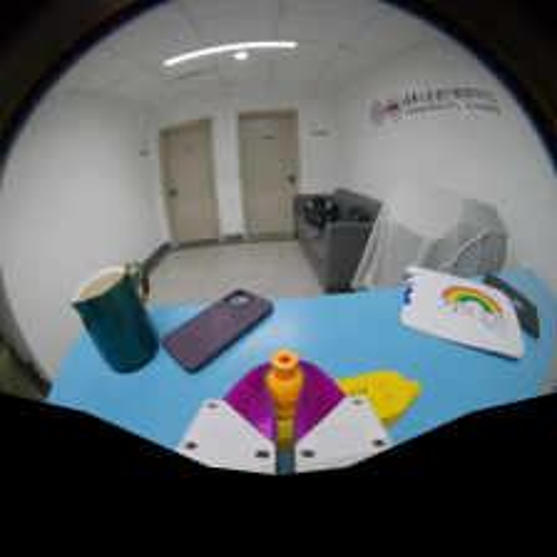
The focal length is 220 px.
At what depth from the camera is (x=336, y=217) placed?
8.278ft

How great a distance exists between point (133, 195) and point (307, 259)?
8.347 ft

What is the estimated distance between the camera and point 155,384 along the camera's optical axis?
20.5cm

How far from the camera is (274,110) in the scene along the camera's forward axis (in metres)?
2.57

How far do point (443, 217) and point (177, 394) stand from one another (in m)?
0.93

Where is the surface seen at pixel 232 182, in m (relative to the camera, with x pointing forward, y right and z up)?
(3.062, -0.711, 1.456)

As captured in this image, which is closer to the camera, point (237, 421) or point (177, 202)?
point (237, 421)

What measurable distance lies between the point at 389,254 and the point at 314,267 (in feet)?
4.64

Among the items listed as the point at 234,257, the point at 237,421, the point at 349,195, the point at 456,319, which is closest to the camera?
the point at 237,421

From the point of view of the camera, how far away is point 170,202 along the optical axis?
315.8 centimetres

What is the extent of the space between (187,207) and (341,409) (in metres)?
3.71

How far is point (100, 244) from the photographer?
1676mm

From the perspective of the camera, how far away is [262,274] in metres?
2.41

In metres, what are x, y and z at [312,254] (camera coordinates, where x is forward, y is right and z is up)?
(2.228, 0.342, 0.238)

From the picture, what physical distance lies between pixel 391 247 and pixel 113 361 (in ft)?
3.34

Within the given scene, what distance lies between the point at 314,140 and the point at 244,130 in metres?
1.09

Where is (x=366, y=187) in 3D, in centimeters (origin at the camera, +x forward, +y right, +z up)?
(234.3, 107.2, 110.0)

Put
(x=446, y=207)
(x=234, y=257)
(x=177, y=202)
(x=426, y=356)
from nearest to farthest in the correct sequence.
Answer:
1. (x=426, y=356)
2. (x=446, y=207)
3. (x=234, y=257)
4. (x=177, y=202)

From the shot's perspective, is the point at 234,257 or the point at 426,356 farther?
the point at 234,257

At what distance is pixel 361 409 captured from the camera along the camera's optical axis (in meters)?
0.08

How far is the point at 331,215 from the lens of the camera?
249.9cm

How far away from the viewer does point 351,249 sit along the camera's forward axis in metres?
1.63

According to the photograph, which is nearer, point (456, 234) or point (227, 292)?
point (456, 234)
